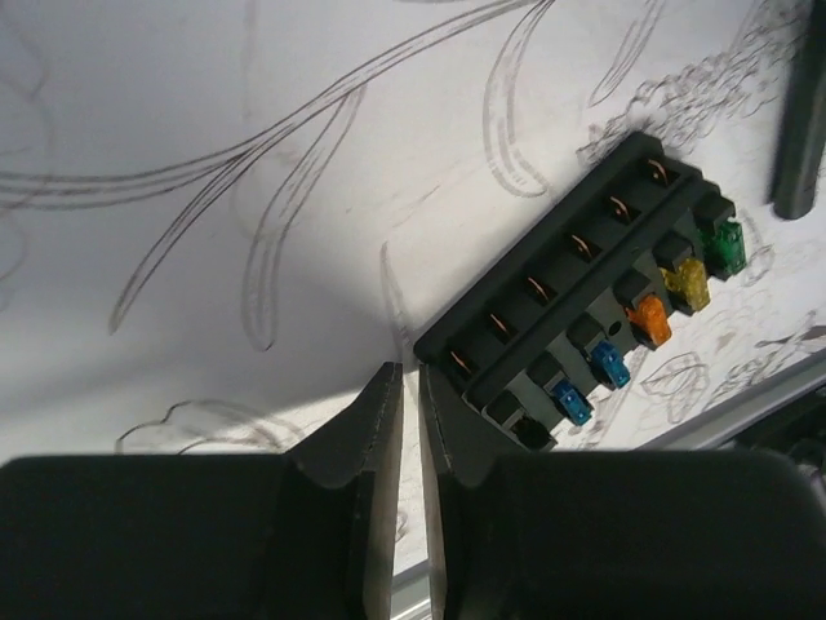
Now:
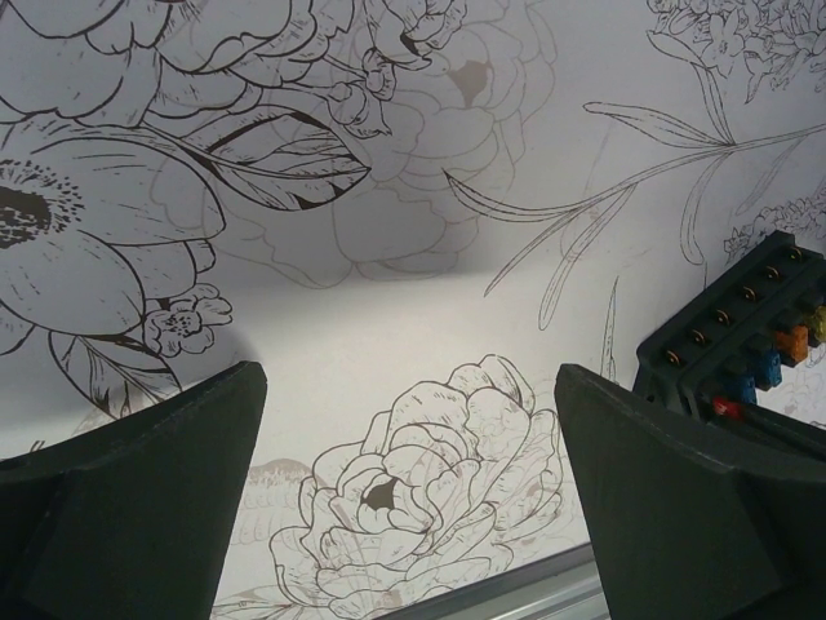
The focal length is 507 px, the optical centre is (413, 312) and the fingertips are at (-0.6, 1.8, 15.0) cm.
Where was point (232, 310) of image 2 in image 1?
out of view
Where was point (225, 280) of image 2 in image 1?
out of view
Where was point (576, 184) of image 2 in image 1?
[221, 111]
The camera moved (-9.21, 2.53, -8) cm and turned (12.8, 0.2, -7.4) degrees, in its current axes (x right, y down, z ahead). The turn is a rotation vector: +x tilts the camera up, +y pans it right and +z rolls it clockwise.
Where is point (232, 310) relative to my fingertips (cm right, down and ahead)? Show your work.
Same point in image 1: out of view, so can't triangulate
Depth ~ 14.9 cm
Right of the camera = (x - centre x) * depth / focal length = (232 - 413) * 14.9 / 507 = -5.3 cm
Down from the camera = (y - centre y) * depth / focal length = (310 - 312) * 14.9 / 507 = -0.1 cm
Offset = (right, down, depth) - fingertips = (-5.3, -0.1, 14.9) - (-0.6, 1.8, 15.0) = (-4.7, -1.9, -0.1) cm
Would closing now pinch that exact spot? maybe
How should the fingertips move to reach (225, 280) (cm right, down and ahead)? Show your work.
Same point in image 1: out of view, so can't triangulate
Depth ~ 14.5 cm
Right of the camera = (x - centre x) * depth / focal length = (225 - 413) * 14.5 / 507 = -5.4 cm
Down from the camera = (y - centre y) * depth / focal length = (280 - 312) * 14.5 / 507 = -0.9 cm
Offset = (right, down, depth) - fingertips = (-5.4, -0.9, 14.5) - (-0.6, 1.8, 15.0) = (-4.8, -2.7, -0.5) cm
Would closing now pinch that exact spot? no
